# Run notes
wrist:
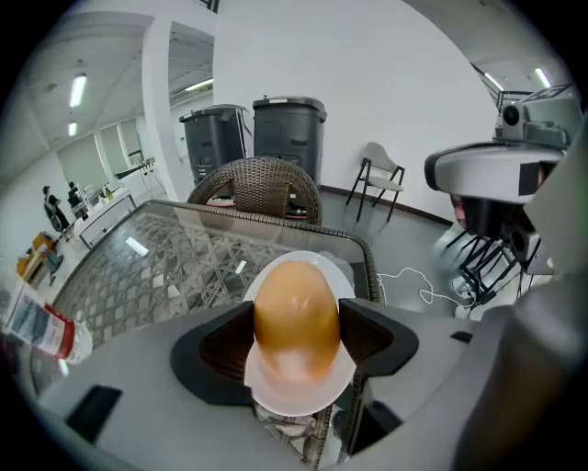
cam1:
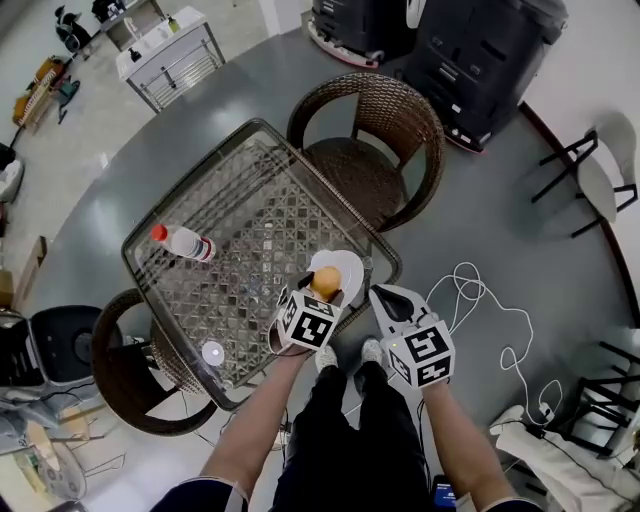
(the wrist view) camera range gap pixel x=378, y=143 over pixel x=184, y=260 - 1063 millimetres
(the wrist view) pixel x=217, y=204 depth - 1417 millimetres
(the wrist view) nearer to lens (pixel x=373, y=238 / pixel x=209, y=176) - Pixel x=209, y=176
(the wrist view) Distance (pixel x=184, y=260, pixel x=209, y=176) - 481 millimetres
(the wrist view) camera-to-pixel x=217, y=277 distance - 180 millimetres
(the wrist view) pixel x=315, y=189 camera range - 481 millimetres
